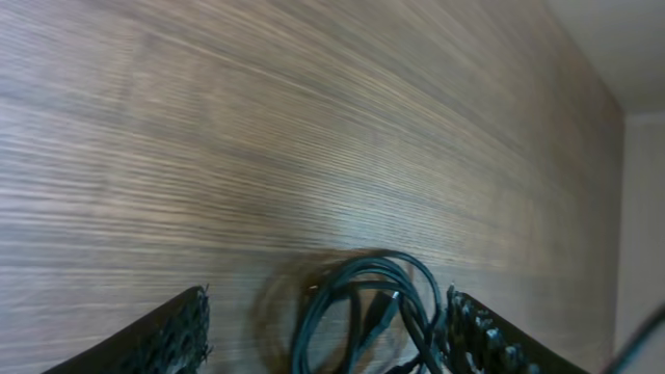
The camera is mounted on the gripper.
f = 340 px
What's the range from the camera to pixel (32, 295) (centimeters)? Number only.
14.1
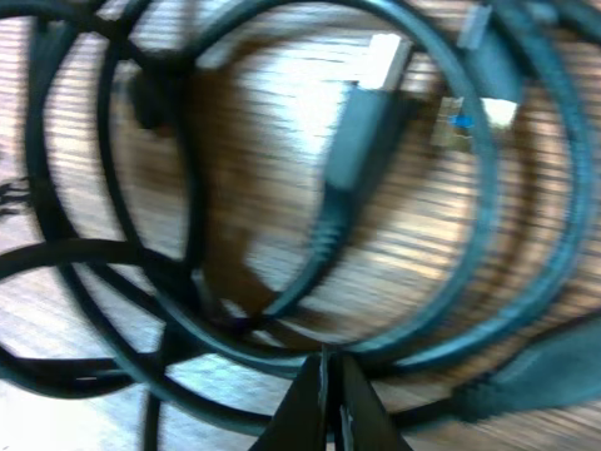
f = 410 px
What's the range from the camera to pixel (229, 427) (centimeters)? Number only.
11.5
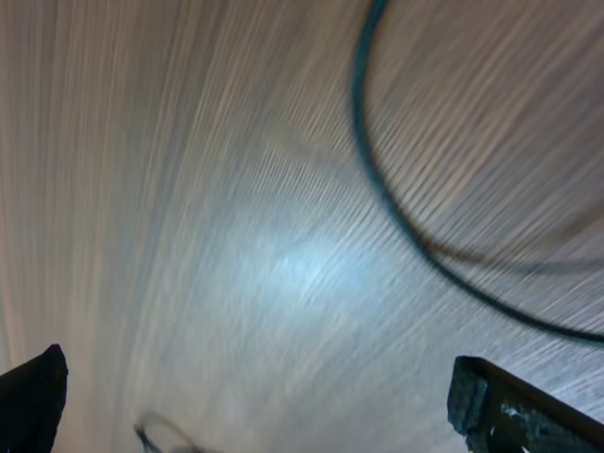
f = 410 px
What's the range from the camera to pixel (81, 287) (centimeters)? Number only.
39.4
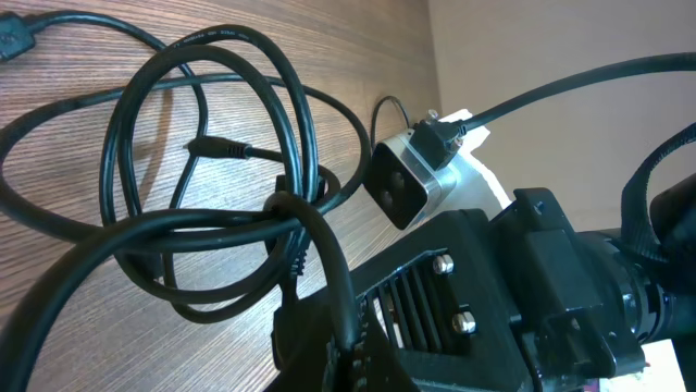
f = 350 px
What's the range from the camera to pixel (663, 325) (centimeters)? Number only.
14.4
